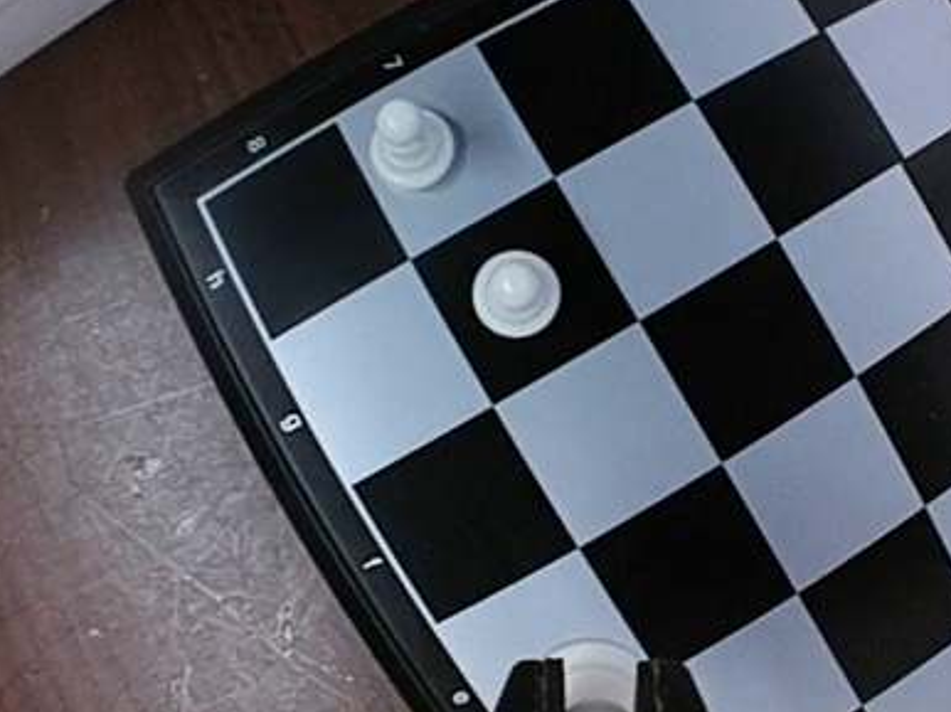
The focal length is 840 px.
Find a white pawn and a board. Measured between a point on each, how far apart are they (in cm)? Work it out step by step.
White pawn: at (415, 141), depth ≈ 14.7 cm
Board: at (902, 429), depth ≈ 15.7 cm
Difference in the image plane ≈ 10.9 cm
Depth difference = 15.7 - 14.7 = 1.0 cm
Straight-line distance = sqrt(difference in the image plane^2 + depth difference^2) = sqrt(10.9^2 + 1.0^2) = 10.9 cm
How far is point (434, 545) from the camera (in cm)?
15.0
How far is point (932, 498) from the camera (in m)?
0.156
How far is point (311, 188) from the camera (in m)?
0.156
